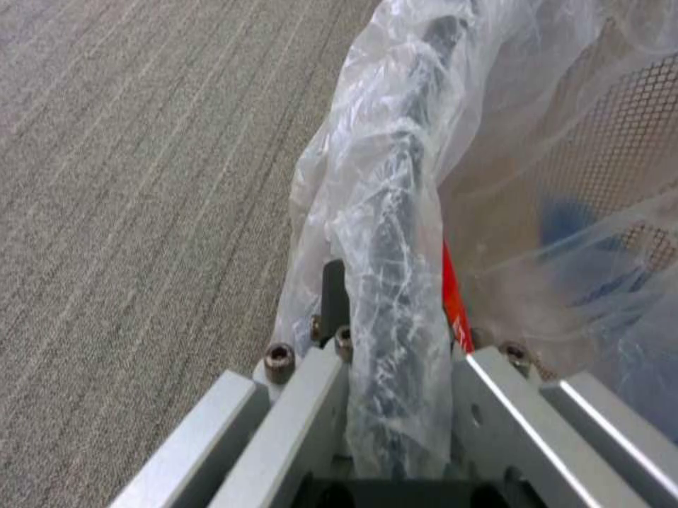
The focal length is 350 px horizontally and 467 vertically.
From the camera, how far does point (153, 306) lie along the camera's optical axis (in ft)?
1.603

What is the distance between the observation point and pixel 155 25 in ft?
2.328

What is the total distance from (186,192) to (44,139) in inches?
9.98

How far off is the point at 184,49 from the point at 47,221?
13.67 inches

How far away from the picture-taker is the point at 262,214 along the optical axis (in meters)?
0.565

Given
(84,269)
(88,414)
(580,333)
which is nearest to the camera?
(580,333)

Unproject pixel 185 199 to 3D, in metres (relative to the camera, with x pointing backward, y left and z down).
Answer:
(-0.561, 0.250, -0.067)

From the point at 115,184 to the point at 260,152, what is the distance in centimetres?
23.6

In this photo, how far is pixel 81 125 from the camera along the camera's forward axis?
59.3 centimetres

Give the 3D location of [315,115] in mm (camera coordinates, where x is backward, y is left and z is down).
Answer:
(-662, 44, -199)

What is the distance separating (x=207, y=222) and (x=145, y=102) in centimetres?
23.7

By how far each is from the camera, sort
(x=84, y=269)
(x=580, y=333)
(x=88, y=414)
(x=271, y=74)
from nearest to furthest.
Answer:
(x=580, y=333), (x=88, y=414), (x=84, y=269), (x=271, y=74)

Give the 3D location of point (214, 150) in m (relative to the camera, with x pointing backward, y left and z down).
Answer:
(-0.604, 0.217, -0.136)

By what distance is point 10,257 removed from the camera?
49.1cm

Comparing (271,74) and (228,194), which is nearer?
(228,194)

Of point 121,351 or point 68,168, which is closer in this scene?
point 121,351

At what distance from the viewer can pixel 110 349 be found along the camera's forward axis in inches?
18.15

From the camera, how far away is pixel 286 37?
742 mm

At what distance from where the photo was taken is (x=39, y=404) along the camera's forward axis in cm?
42.6

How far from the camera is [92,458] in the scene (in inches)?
16.17

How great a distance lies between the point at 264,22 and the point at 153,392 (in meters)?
0.603

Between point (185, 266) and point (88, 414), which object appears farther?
point (185, 266)

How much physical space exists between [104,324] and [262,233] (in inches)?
9.39
